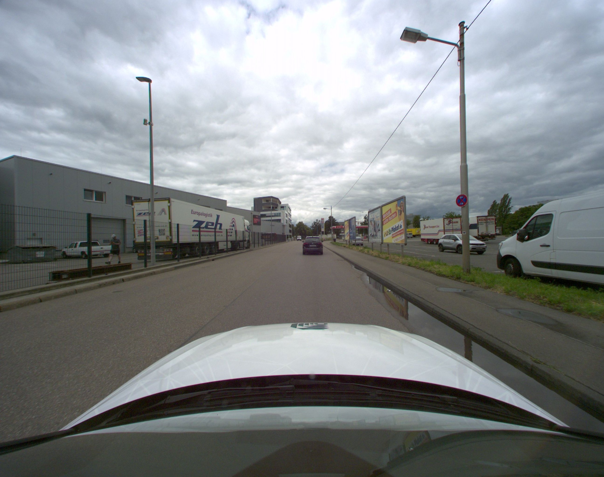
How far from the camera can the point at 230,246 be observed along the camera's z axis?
2335 cm

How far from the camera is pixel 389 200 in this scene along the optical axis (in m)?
14.5

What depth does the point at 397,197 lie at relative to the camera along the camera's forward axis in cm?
1347

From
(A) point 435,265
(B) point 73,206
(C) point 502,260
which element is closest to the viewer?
(C) point 502,260

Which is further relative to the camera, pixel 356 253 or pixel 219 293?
pixel 356 253

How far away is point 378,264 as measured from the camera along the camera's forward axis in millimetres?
10928

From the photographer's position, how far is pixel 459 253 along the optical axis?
17553mm

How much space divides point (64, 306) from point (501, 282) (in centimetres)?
1063

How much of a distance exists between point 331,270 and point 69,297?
8551mm

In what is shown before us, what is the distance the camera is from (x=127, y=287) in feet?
23.6

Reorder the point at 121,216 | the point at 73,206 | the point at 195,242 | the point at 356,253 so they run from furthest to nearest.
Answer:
the point at 121,216 → the point at 73,206 → the point at 356,253 → the point at 195,242

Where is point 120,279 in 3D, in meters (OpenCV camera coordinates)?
(-6.53, 1.45, 7.94)

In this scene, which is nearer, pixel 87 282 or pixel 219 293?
pixel 219 293

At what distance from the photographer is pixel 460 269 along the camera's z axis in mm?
7864

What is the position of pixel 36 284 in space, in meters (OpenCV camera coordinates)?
(-8.32, 1.43, 6.97)

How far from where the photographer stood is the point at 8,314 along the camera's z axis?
4623 mm

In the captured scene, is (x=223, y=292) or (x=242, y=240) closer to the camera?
(x=223, y=292)

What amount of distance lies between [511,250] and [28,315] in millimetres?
12811

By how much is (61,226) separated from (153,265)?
23203mm

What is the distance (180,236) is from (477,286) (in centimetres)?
1590

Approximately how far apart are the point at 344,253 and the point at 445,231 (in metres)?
21.9

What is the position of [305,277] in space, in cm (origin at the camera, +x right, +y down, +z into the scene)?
(-2, 150, 845)

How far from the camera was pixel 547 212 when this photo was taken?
21.1 feet
